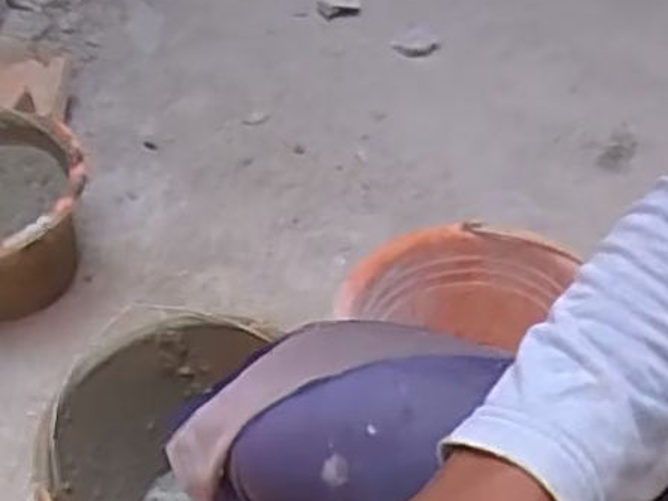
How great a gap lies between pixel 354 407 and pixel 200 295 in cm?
73.7

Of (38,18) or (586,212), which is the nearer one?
(586,212)

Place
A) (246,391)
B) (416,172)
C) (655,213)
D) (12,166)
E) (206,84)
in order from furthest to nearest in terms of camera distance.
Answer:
(206,84) → (416,172) → (12,166) → (246,391) → (655,213)

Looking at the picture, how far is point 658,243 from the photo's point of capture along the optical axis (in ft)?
1.157

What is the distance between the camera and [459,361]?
0.424 metres

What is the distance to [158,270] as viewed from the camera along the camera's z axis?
114.6 cm

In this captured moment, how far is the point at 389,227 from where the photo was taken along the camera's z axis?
1165 millimetres

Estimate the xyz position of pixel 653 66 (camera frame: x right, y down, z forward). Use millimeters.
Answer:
(477, -274, 1395)

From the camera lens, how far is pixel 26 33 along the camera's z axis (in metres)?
1.495

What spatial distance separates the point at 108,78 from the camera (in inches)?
58.59

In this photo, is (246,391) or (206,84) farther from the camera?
(206,84)

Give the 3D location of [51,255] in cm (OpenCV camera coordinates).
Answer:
(-32.4, 0.6, 103.9)

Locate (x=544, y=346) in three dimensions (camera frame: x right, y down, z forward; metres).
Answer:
(0.080, 0.036, 0.346)

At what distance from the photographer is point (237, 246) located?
46.52 inches

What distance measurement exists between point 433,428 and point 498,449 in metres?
0.091

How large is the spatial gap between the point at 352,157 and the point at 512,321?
426mm

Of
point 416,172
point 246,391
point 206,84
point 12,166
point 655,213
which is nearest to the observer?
point 655,213

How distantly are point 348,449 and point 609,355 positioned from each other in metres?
0.123

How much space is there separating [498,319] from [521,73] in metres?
0.582

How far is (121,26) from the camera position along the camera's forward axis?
1597 mm

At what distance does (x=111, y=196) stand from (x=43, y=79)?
23.8cm

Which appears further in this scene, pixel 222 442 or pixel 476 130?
pixel 476 130

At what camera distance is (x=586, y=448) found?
1.018ft
